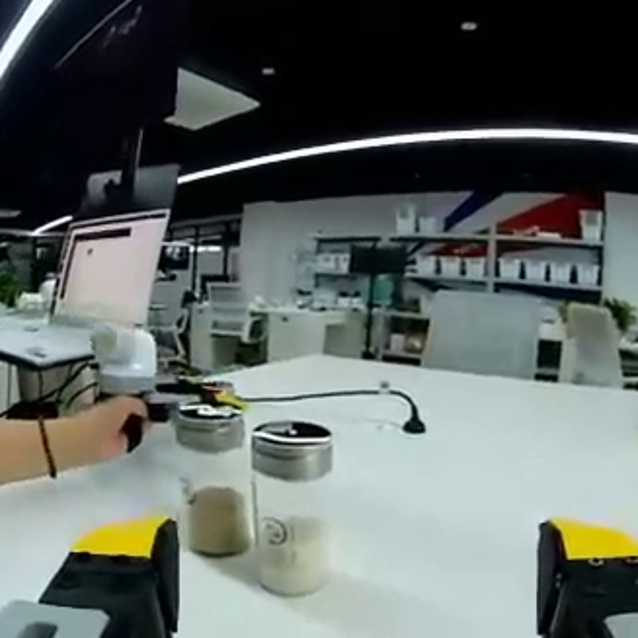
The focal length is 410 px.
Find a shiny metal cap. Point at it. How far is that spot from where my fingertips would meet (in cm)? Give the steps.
Where the fingertips would meet: at (394, 507), depth: about 12.8 cm
Shiny metal cap: at (293, 449), depth: about 24.8 cm
Ahead = object depth - fingertip depth = 24.8 - 12.8 = 12.0 cm
Right of the fingertips: about -5.3 cm
Down from the fingertips: about 1.3 cm
Straight-line distance = sqrt(ahead^2 + right^2 + down^2) = sqrt(12.0^2 + (-5.3)^2 + 1.3^2) = 13.2 cm
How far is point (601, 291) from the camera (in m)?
4.360
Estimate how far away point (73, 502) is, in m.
0.326
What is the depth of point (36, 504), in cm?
30.0
